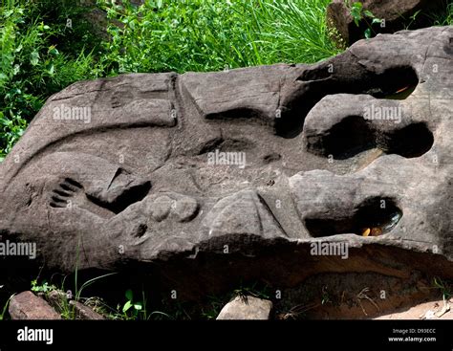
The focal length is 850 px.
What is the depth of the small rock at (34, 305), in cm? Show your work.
Opposite edges: (9, 314), (60, 314)
Actual span ≈ 26.2 cm
Span in the image = 60 − 9 = 51 px
Distance from the camera = focal length × actual span / span in the image = 850 × 26.2 / 51 = 436.7 cm
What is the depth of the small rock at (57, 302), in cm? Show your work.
Opposite edges: (47, 292), (64, 309)
Actual span ≈ 12.4 cm
Span in the image = √((64 − 47)² + (309 − 292)²) = 24 px
Distance from the camera = focal length × actual span / span in the image = 850 × 12.4 / 24 = 439.2 cm
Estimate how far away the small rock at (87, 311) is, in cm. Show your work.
Opposite edges: (69, 301), (104, 319)
Actual span ≈ 20.1 cm
Span in the image = √((104 − 69)² + (319 − 301)²) = 39 px
Distance from the camera = focal length × actual span / span in the image = 850 × 20.1 / 39 = 438.1 cm
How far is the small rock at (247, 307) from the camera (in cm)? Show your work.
Opposite edges: (222, 307), (272, 307)
Actual span ≈ 24.1 cm
Span in the image = 272 − 222 = 50 px
Distance from the camera = focal length × actual span / span in the image = 850 × 24.1 / 50 = 409.7 cm
